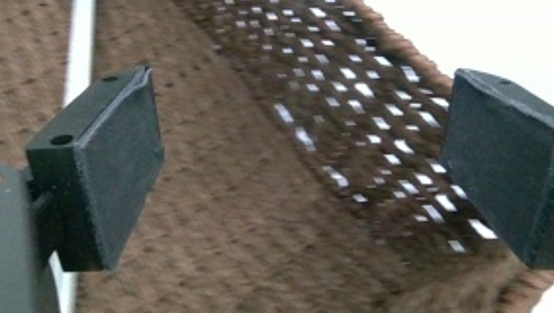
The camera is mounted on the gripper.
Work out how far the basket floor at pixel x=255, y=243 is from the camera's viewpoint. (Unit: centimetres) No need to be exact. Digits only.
23

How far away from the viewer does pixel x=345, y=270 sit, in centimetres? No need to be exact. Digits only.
23

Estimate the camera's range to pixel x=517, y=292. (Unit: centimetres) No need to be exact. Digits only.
12

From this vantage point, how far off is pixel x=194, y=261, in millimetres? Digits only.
225

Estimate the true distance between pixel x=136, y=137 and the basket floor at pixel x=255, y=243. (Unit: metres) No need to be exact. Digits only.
0.15

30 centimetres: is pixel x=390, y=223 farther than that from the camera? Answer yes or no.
no

